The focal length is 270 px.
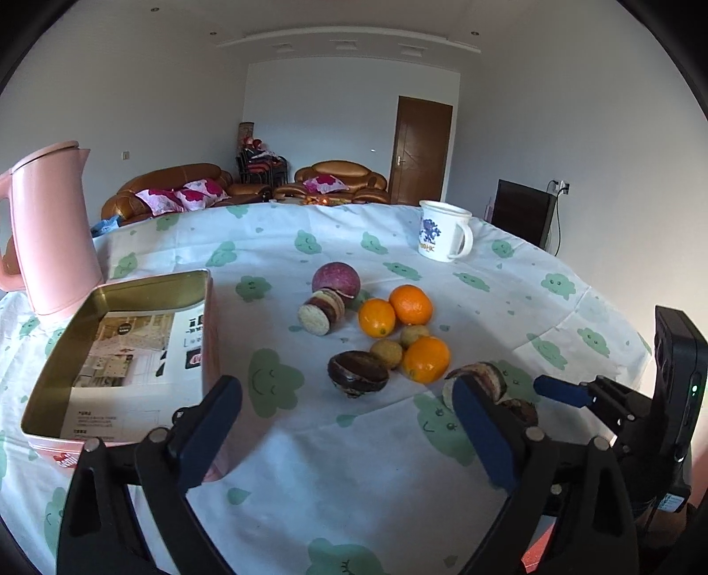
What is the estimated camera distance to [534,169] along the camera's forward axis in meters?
1.458

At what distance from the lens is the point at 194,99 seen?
7.790 feet

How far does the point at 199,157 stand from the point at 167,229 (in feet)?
11.738

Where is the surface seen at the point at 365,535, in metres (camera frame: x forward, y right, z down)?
(0.104, 0.010, 0.124)

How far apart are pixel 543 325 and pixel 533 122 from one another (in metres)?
2.108

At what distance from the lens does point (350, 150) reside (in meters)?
3.798

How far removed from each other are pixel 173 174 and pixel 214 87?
5.726ft

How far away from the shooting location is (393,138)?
143.56 inches

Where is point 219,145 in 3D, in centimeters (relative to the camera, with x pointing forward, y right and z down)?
(327.8, -192.4, -238.4)

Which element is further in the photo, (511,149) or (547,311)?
(511,149)

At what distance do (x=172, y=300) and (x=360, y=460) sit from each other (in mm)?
247

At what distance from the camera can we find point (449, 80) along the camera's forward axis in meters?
2.996

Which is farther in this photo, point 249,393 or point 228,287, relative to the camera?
point 228,287

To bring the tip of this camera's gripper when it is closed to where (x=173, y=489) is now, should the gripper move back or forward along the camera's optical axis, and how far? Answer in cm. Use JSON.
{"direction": "back", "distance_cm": 8.7}

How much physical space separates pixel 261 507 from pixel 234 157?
4.752m

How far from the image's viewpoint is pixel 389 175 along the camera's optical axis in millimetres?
3955

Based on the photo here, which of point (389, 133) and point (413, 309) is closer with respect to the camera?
point (413, 309)

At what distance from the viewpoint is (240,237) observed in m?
0.423

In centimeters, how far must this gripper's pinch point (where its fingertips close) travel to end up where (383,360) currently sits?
8.7

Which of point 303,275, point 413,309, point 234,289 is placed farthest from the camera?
point 303,275

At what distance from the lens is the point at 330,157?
388.2 centimetres

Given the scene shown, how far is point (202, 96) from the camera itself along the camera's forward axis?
8.232 feet

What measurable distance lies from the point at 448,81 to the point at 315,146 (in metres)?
2.497

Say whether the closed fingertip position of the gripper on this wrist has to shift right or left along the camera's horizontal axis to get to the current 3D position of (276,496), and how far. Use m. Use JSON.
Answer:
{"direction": "left", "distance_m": 0.039}

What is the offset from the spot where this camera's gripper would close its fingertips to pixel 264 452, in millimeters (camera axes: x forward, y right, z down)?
(14, -51, 59)

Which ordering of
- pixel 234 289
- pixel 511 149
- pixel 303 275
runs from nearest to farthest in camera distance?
pixel 234 289
pixel 303 275
pixel 511 149

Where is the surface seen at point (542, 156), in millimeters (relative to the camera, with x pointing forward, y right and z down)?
(1323, 1387, -1035)
